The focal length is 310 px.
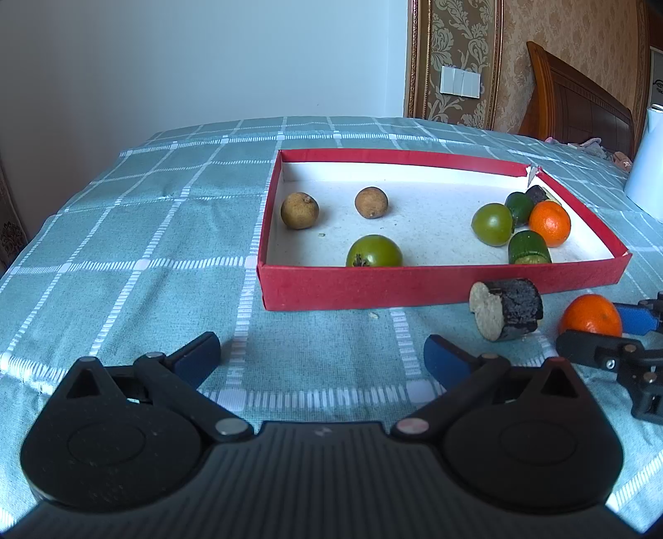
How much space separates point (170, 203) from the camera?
0.924ft

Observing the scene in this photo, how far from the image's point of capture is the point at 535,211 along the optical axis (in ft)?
0.750

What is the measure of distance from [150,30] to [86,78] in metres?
0.209

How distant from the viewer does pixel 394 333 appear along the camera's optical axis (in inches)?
6.46

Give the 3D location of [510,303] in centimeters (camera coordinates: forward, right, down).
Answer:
(13.9, 9.8, 2.1)

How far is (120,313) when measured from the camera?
0.167 meters

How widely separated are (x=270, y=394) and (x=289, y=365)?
19 mm

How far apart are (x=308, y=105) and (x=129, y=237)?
27.41 inches

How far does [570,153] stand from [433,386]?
845 mm

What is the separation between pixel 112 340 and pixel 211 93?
734mm

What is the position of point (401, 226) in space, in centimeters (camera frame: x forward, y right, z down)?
(24.3, 6.4, -2.9)

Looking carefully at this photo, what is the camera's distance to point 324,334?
16.3cm

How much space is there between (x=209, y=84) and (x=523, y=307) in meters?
0.814

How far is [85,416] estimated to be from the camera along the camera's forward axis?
50mm

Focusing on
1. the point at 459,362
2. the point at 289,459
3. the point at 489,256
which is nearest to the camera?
the point at 289,459

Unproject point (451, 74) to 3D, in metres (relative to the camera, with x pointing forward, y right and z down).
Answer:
(0.755, 0.390, -0.568)

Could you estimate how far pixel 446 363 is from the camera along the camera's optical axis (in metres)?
0.114

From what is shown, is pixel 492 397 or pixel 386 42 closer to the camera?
pixel 492 397

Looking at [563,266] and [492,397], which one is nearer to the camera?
[492,397]

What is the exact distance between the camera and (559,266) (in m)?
0.158

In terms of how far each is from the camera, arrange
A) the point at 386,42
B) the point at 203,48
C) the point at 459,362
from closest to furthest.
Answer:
1. the point at 459,362
2. the point at 203,48
3. the point at 386,42

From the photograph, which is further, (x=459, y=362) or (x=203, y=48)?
(x=203, y=48)

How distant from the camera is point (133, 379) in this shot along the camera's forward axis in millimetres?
82
